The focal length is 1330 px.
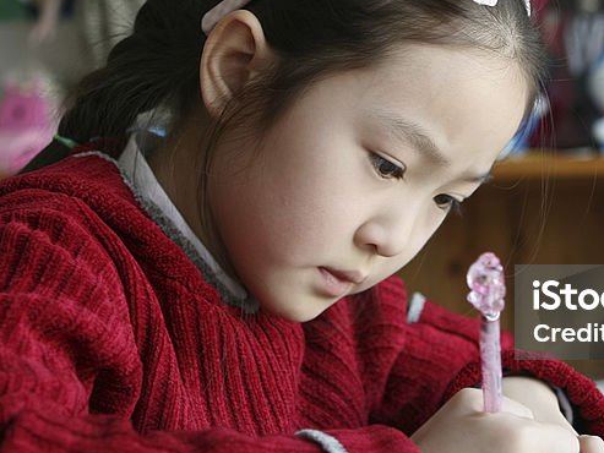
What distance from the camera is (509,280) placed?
97cm

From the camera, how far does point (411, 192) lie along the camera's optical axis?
2.30 ft

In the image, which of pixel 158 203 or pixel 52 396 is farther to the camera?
pixel 158 203

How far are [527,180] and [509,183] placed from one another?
1.6 inches

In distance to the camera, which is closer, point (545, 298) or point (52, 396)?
point (52, 396)

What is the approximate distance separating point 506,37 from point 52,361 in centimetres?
32

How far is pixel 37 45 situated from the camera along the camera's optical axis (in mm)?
2192

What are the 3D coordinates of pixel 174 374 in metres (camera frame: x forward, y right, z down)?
(0.71, -0.07, 0.08)

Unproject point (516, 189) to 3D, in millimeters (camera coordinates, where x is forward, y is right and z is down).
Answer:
(1778, 289, -50)

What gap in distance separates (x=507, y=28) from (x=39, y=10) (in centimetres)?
155

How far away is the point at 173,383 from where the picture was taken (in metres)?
0.71

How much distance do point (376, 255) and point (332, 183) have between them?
54 mm

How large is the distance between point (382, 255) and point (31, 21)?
161 cm

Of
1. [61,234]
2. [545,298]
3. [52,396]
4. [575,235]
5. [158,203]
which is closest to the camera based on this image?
[52,396]

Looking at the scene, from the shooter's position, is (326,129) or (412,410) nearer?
(326,129)

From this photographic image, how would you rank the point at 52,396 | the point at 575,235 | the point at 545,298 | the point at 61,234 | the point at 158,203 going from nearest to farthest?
the point at 52,396, the point at 61,234, the point at 158,203, the point at 545,298, the point at 575,235

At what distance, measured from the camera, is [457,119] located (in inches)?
27.4

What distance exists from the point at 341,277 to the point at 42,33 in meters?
1.54

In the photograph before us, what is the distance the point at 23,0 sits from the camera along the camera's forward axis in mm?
2197

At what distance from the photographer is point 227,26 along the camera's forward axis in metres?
0.76

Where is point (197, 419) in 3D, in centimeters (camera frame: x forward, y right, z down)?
(72, -6, 10)

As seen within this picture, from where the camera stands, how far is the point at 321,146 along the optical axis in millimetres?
689

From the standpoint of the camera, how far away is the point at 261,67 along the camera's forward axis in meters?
0.75
